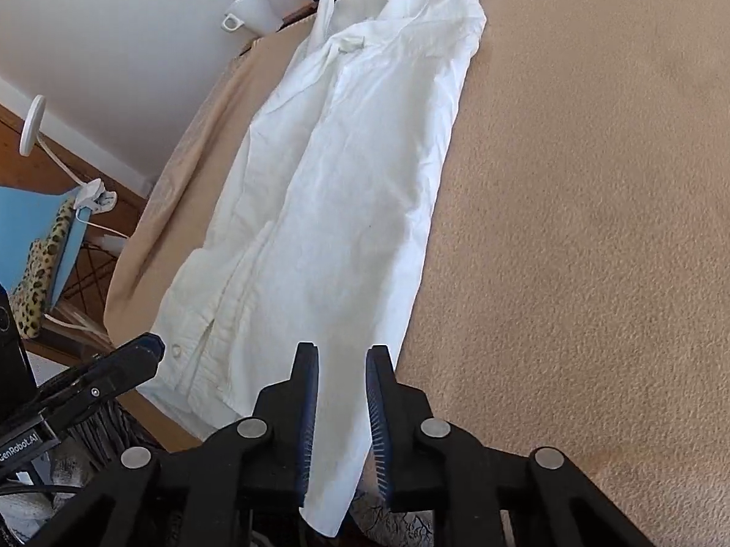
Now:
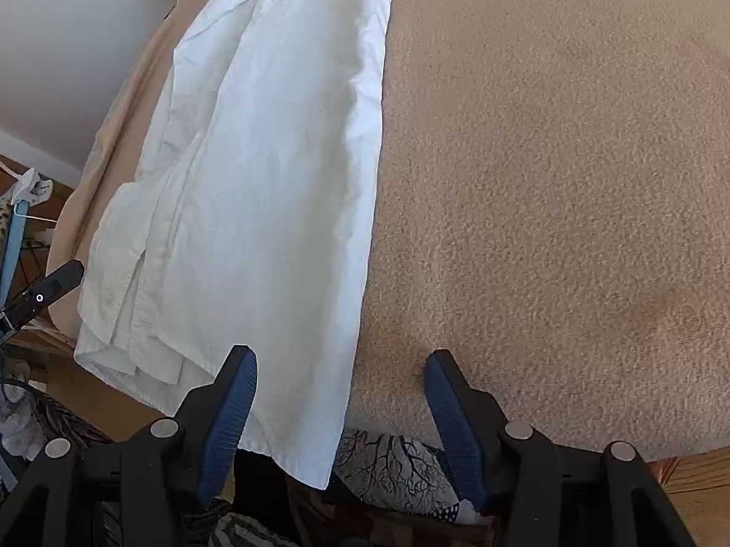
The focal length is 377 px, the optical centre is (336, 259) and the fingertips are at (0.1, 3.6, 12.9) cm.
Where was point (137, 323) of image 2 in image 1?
[201, 378]
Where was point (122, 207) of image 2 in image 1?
[193, 274]
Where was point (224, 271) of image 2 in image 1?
[280, 358]
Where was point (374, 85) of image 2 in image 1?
[424, 223]
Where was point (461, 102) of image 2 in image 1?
[495, 254]
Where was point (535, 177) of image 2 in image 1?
[538, 338]
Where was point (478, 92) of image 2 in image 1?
[512, 247]
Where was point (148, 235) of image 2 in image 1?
[217, 308]
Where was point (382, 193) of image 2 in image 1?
[417, 327]
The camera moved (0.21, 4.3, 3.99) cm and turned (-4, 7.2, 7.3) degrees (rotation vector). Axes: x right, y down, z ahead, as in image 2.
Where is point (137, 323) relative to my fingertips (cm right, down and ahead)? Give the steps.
Same point in image 1: (201, 378)
Lens distortion: too large to triangulate
Depth ~ 20.0 cm
Right of the camera ~ -11.8 cm
Down from the camera ~ 3.9 cm
From the fingertips = (right, down, depth) - fingertips = (-11.8, 3.9, 20.0) - (0.1, 3.6, 12.9) = (-11.9, 0.3, 7.1) cm
Between the fingers? no
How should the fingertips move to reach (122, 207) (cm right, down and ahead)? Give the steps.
Same point in image 1: (193, 274)
Lens distortion: too large to triangulate
Depth ~ 22.5 cm
Right of the camera ~ -14.6 cm
Down from the camera ~ -3.6 cm
From the fingertips = (right, down, depth) - fingertips = (-14.6, -3.6, 22.5) - (0.1, 3.6, 12.9) = (-14.7, -7.2, 9.6) cm
Between the fingers? no
